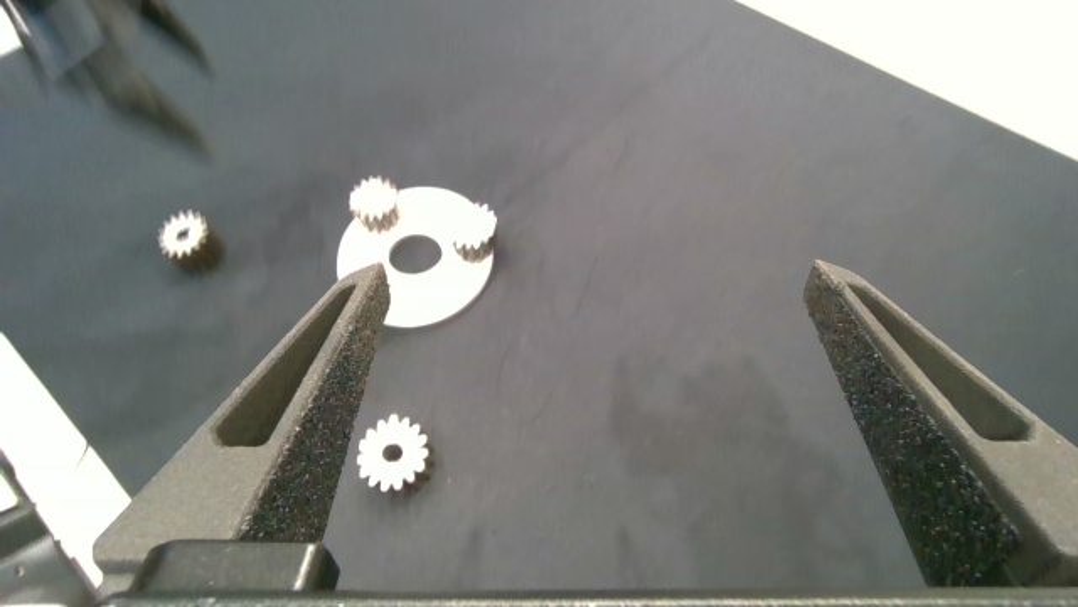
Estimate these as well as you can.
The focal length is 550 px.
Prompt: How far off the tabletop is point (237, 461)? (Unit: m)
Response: It's 0.349 m up.

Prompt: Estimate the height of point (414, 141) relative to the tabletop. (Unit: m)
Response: Its height is 0.000 m.

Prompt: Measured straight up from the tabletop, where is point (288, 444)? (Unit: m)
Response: It's 0.347 m up.

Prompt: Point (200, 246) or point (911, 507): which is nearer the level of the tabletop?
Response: Point (200, 246) is lower.

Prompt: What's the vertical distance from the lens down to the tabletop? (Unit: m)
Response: The camera is at 0.424 m.

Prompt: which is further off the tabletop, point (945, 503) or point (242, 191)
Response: It's point (945, 503).

